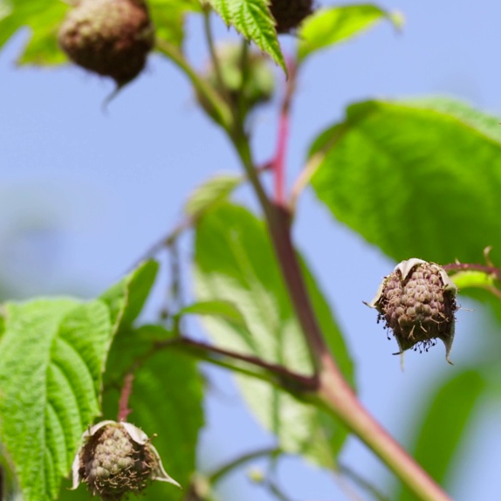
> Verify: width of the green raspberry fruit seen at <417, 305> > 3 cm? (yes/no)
no
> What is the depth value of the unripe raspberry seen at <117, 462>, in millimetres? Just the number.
281
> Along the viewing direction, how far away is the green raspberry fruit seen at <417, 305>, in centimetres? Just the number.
26.0
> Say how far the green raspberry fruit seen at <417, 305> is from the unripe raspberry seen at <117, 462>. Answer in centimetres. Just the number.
6.0
